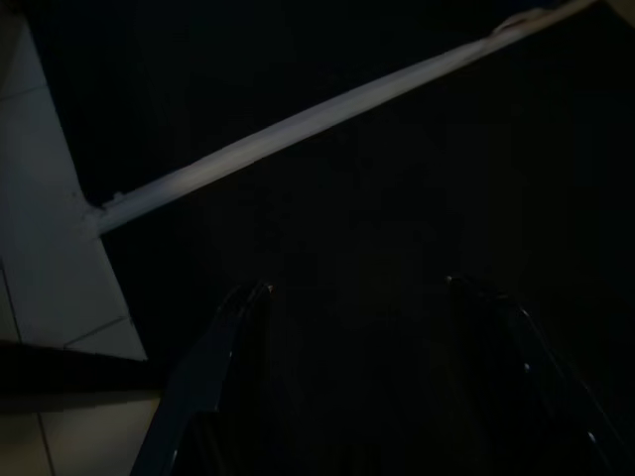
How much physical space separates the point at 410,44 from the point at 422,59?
52mm

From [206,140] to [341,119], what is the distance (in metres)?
0.292

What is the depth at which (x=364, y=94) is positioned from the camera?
0.916 m

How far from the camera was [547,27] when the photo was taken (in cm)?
102.6

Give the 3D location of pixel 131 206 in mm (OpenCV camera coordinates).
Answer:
(-369, -61, 776)

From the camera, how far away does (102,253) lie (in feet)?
2.435

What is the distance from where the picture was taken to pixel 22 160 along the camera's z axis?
803 mm

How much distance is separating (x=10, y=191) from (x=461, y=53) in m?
1.032

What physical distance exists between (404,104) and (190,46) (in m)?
0.511

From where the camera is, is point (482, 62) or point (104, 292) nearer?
point (104, 292)

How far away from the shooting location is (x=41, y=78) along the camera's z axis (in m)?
0.873

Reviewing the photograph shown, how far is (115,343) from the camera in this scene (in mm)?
692

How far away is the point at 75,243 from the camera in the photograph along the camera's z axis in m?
0.746

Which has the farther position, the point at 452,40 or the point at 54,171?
the point at 452,40

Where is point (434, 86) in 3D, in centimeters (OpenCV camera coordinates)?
(25.8, -35.1, 93.5)

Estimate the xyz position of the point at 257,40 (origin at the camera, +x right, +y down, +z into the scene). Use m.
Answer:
(-0.153, -0.463, 0.939)

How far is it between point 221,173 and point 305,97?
254mm

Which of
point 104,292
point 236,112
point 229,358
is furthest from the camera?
point 236,112

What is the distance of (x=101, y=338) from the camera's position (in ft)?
2.279

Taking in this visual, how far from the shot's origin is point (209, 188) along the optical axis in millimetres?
798

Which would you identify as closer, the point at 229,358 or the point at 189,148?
the point at 229,358

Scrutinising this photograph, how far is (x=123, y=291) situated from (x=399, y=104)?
27.03 inches

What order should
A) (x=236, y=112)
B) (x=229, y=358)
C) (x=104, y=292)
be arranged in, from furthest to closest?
1. (x=236, y=112)
2. (x=104, y=292)
3. (x=229, y=358)
